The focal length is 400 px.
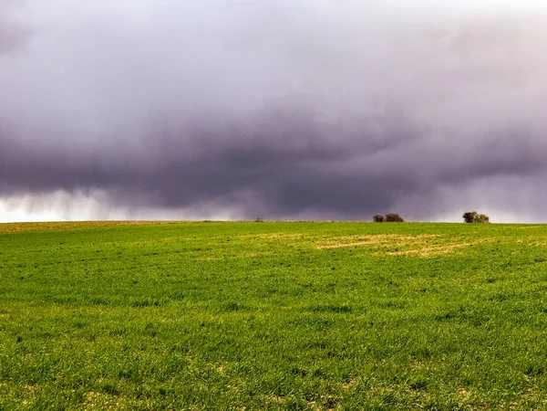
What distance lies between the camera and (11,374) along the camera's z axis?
9688 millimetres

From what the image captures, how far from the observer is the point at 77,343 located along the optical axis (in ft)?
39.4

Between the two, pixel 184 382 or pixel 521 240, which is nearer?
pixel 184 382

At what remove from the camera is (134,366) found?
397 inches

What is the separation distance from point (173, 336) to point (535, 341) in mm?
11204

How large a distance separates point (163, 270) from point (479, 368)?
23109 mm

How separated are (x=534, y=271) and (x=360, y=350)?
18.0 m

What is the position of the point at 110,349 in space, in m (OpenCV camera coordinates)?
(-4.67, 4.12, 11.46)

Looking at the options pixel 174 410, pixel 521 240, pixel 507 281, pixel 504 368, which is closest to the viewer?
pixel 174 410

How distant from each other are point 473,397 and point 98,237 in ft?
221

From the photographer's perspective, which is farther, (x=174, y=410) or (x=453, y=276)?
(x=453, y=276)

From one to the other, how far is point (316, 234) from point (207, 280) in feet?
121

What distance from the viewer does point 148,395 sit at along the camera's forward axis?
28.6 feet

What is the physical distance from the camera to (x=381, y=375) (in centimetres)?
976

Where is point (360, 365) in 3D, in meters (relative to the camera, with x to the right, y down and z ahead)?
(2.25, 4.13, 10.30)

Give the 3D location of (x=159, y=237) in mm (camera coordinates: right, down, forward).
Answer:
(-17530, 4959, 61219)

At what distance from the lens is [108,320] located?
15078 millimetres

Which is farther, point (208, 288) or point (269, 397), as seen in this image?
point (208, 288)

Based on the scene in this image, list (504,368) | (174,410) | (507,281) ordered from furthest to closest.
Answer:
(507,281) → (504,368) → (174,410)

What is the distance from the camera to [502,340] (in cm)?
1232

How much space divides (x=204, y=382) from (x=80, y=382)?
9.51ft

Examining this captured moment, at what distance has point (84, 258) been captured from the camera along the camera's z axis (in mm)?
38438

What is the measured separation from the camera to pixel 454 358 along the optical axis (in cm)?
1077
